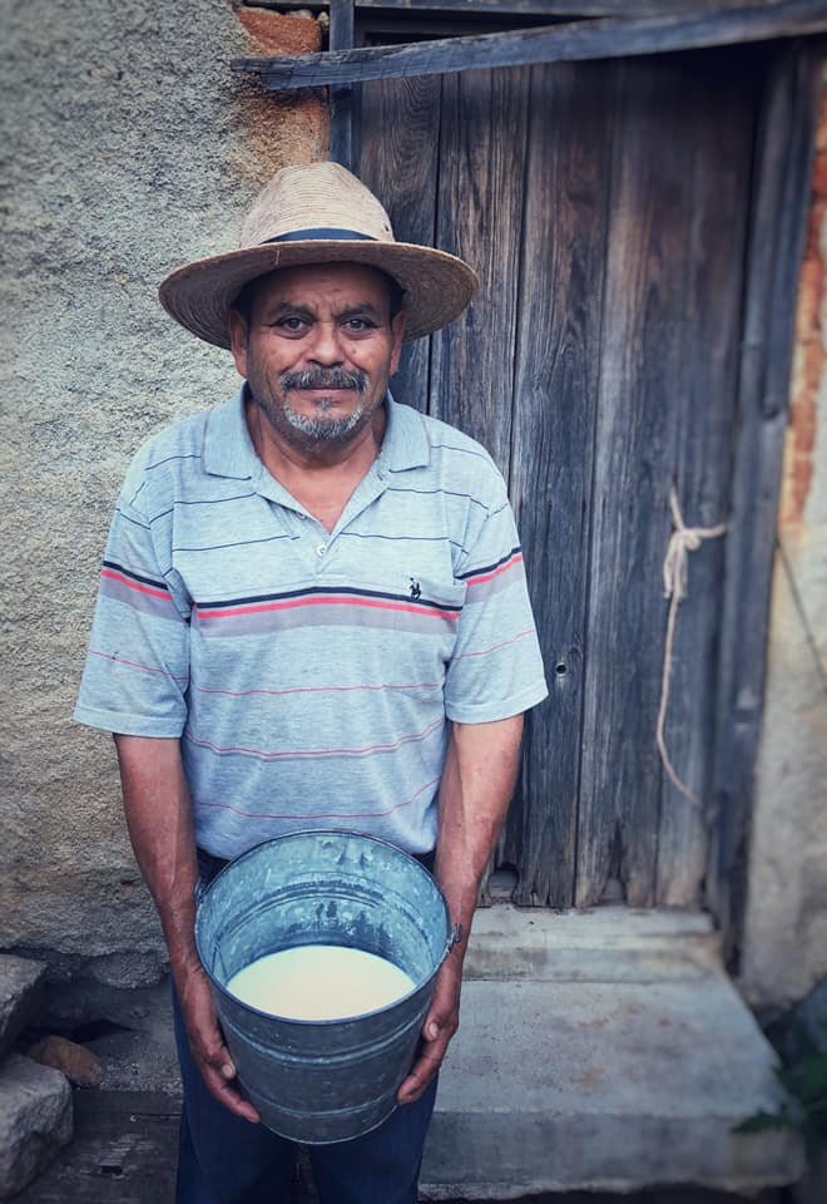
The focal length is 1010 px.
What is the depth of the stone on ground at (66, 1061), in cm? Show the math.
Edges: (38, 1041), (101, 1082)
Physical size ≈ 21.8 cm
Size in the image = √((101 − 38)² + (1082 − 1041)²) = 75 px
Distance from the camera = focal length × physical size ÷ size in the image = 1010 × 21.8 ÷ 75 = 293.6 cm
